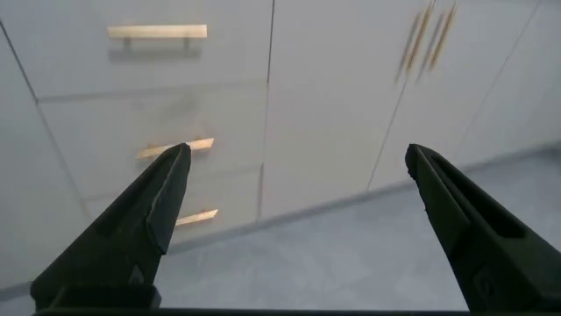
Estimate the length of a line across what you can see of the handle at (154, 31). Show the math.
Real size ≈ 15.1 cm
Opposite edges: (108, 32), (206, 31)
Apparent size = √((206 - 108)² + (32 - 31)²) = 98 px
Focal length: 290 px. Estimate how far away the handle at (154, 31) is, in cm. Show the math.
Distance from the camera = focal length × real size / apparent size = 290 × 15.1 / 98 = 44.7 cm
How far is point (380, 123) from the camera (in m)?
0.867
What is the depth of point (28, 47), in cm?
41.3
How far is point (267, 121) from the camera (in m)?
0.682
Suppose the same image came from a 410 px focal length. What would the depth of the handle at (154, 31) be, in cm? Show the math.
Distance from the camera = focal length × real size / apparent size = 410 × 15.1 / 98 = 63.2 cm
